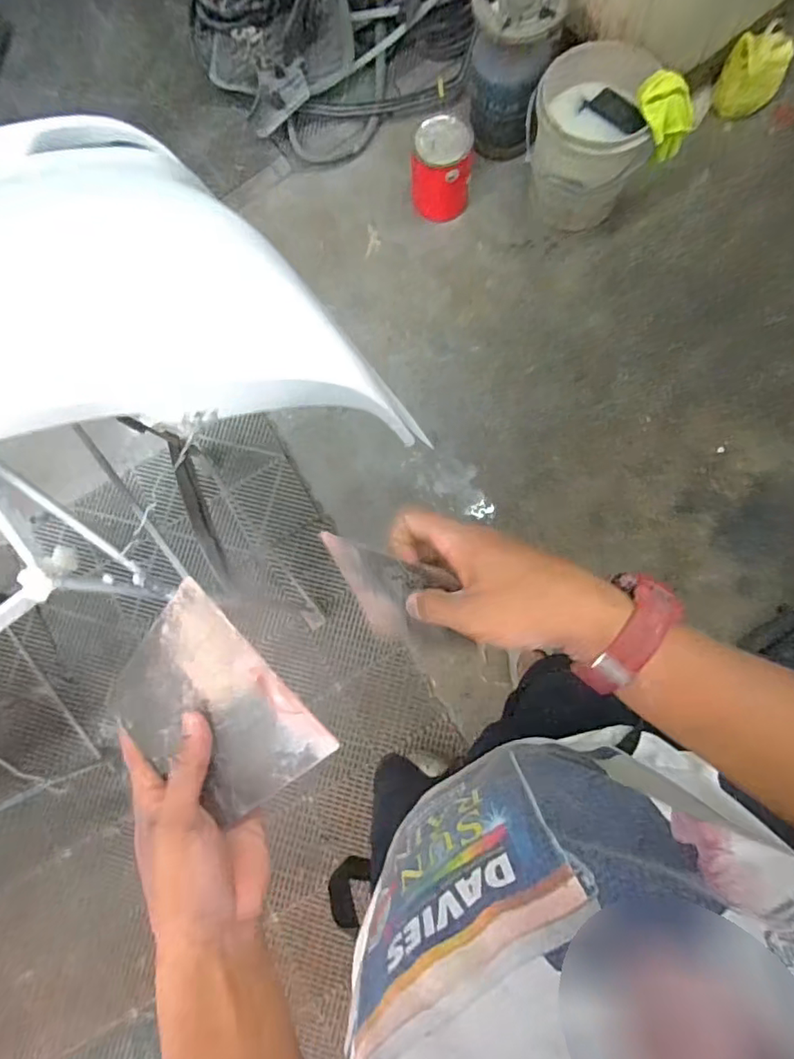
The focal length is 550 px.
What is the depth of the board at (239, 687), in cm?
35.3
